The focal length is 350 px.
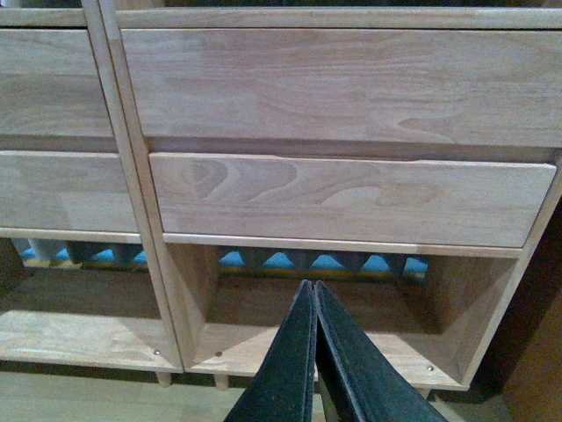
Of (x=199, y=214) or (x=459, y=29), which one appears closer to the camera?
(x=459, y=29)

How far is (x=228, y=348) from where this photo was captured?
2.506 ft

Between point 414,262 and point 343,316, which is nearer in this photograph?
point 343,316

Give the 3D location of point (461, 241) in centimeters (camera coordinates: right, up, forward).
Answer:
(26.5, -3.8, 51.1)

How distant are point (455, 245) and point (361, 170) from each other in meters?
0.19

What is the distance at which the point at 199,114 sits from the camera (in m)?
0.44

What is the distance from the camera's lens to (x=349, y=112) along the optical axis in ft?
1.38

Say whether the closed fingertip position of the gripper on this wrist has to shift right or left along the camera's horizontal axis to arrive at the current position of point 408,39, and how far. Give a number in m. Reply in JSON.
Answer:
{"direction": "right", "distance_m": 0.130}

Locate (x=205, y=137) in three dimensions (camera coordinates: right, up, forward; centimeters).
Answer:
(-9.9, 10.2, 46.1)

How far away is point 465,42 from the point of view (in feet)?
1.22

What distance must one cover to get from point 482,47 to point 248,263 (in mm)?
750

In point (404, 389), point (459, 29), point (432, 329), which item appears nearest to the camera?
point (404, 389)

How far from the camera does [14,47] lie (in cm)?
41.4

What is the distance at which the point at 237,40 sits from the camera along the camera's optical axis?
38.6 cm

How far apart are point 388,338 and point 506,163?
0.49 metres

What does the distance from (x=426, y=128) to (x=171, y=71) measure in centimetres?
31.4

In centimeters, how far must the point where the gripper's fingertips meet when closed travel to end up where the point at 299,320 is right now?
2.0

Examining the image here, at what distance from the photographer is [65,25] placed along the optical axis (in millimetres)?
398

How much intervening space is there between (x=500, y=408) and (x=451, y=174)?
1.973 feet

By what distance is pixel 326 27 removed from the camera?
375 mm

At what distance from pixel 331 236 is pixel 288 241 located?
65 mm

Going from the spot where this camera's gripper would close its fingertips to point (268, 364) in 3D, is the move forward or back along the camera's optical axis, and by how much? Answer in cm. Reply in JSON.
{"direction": "back", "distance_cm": 3.3}

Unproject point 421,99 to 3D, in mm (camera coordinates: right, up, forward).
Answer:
(165, 135, 407)

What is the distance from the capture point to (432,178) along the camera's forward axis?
0.46 metres

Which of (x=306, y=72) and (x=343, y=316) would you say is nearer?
(x=343, y=316)

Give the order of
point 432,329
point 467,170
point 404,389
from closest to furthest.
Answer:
point 404,389, point 467,170, point 432,329

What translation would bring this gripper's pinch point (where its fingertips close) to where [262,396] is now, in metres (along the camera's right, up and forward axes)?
(-0.011, -0.009, -0.040)
